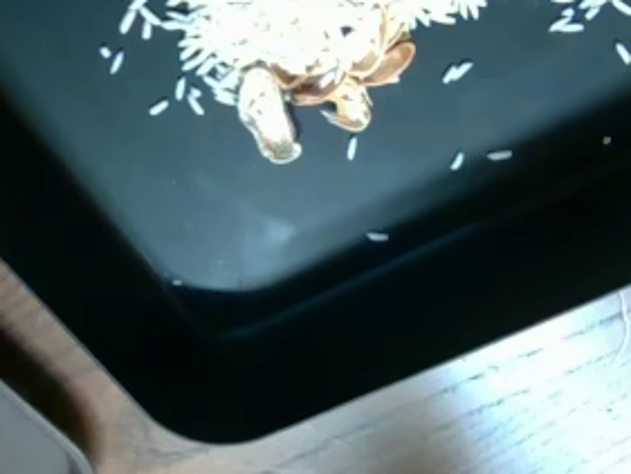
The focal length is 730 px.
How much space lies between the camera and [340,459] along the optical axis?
278mm

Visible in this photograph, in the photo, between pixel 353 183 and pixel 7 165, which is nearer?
pixel 7 165

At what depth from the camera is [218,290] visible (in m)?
0.233

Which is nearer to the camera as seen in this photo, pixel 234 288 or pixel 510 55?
pixel 510 55

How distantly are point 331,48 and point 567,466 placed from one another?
0.630ft

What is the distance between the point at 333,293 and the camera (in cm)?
23.3

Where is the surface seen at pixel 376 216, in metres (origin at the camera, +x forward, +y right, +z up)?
(0.221, 0.018, 0.006)

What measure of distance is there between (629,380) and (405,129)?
130 millimetres

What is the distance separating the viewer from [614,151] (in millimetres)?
212

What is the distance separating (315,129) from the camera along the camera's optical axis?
205 mm

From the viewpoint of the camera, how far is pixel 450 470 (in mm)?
284

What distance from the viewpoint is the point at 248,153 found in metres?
0.208

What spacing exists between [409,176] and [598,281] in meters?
0.059

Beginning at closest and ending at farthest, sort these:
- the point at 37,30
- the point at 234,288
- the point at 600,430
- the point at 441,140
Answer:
the point at 37,30
the point at 441,140
the point at 234,288
the point at 600,430

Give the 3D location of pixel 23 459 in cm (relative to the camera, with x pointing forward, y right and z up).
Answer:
(27.3, -11.4, -8.6)

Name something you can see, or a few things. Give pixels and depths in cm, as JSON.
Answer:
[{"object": "black tray", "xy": [234, 290], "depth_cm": 23.3}]

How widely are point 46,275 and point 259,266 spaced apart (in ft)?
0.220

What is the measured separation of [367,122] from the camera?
20.4 centimetres
